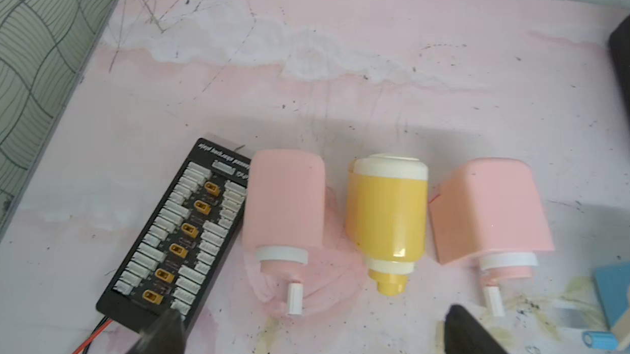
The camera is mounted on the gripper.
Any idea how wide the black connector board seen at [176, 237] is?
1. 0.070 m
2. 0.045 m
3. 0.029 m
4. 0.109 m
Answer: 1
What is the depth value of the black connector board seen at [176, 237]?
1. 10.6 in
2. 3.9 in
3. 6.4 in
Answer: 1
